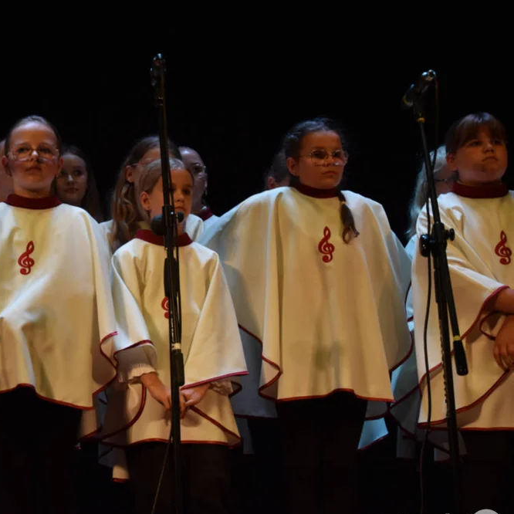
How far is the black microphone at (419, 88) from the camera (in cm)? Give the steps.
Opposite edges: (432, 69), (407, 107)
Physical size across the view ≈ 14.7 cm
Apparent size = sqrt((432 - 407)^2 + (107 - 69)^2) = 45 px
Focal length ≈ 1940 px
Depth = focal length * physical size / apparent size = 1940 * 14.7 / 45 = 633.7 cm
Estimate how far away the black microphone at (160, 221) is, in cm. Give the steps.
Opposite edges: (153, 232), (180, 211)
Physical size across the view ≈ 10.3 cm
Apparent size = sqrt((180 - 153)^2 + (232 - 211)^2) = 34 px
Depth = focal length * physical size / apparent size = 1940 * 10.3 / 34 = 587.7 cm
